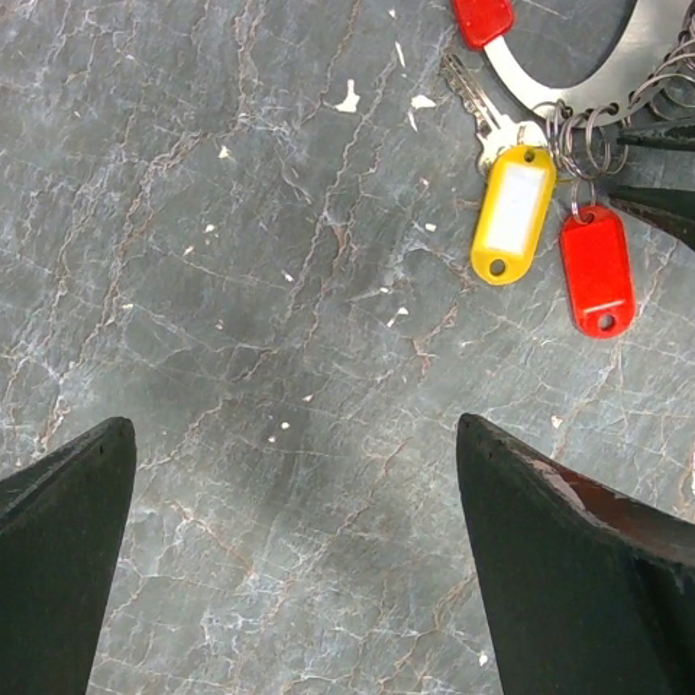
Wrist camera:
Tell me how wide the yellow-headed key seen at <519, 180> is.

2.2cm

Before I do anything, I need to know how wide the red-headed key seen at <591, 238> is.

2.3cm

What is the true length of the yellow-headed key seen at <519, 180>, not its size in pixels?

4.9cm

